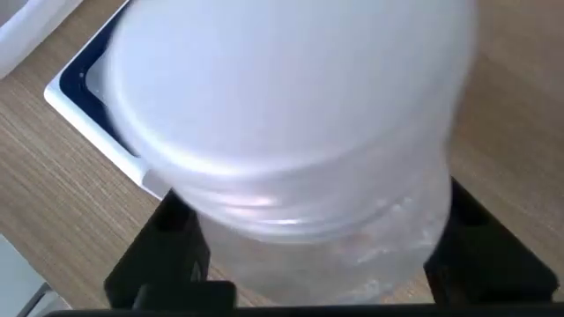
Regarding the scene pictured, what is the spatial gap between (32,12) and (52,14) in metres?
0.022

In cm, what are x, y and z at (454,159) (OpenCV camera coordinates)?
(13.7, 0.3, 22.5)

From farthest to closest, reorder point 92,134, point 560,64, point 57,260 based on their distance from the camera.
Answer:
point 560,64, point 57,260, point 92,134

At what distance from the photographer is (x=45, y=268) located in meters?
0.199

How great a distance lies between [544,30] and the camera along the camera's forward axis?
0.865 ft

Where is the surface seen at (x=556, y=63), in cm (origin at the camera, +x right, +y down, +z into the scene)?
(24.5, -8.2, 25.3)

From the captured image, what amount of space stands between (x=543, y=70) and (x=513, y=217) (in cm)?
14.0

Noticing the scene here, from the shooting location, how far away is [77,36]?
0.251 m

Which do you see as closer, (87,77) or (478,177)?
(87,77)

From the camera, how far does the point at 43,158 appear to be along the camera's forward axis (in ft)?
0.726

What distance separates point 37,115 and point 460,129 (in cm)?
34.4

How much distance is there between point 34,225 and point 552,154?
1.313ft

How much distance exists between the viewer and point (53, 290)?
7.67 inches

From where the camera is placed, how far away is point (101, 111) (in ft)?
0.553

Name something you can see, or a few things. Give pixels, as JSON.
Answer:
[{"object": "jar", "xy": [291, 114]}]

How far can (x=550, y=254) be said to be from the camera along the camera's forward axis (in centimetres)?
20.5

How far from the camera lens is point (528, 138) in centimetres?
23.1

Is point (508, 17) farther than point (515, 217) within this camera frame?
Yes
